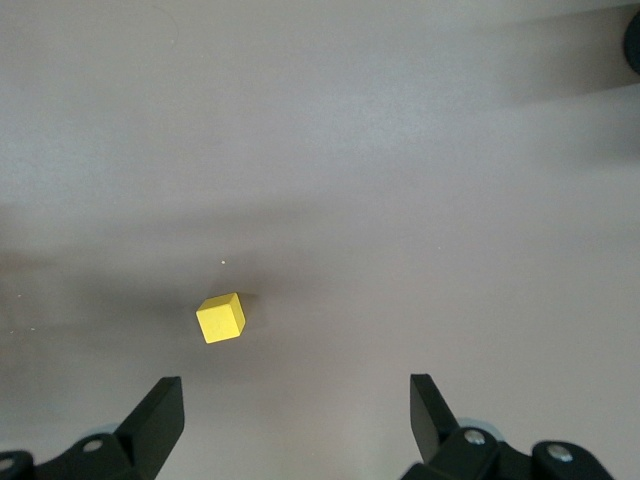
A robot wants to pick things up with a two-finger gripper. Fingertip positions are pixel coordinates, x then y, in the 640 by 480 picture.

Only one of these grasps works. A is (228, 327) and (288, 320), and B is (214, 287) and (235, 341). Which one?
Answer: B

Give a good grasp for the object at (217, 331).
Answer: [[209, 287], [235, 342]]

